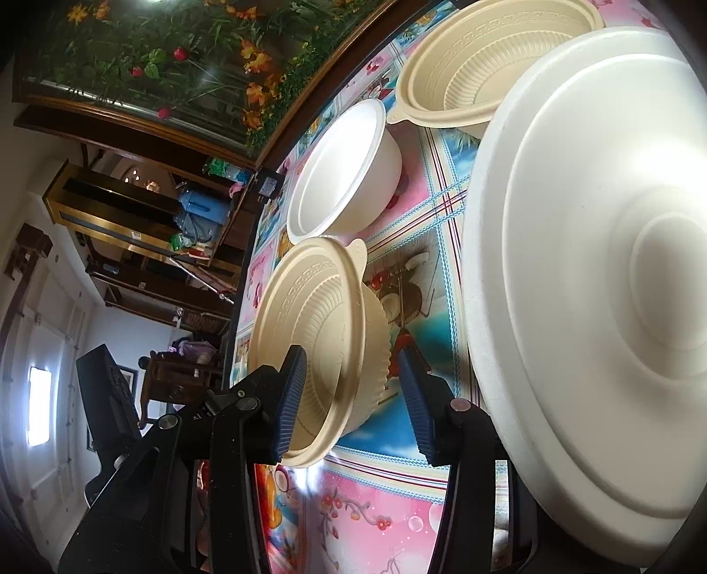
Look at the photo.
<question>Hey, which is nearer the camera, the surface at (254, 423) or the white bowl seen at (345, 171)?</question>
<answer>the surface at (254, 423)</answer>
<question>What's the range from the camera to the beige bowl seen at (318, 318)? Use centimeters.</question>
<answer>It's 21.9 cm away.</answer>
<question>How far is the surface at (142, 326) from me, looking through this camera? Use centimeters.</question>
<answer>It's roughly 379.6 cm from the lens.</answer>
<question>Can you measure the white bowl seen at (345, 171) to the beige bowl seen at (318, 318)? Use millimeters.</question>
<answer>Close to 137 mm.</answer>
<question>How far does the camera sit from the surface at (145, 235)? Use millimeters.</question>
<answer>The depth is 1683 mm.</answer>
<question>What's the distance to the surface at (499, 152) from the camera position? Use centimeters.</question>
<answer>Its depth is about 6.9 cm.</answer>
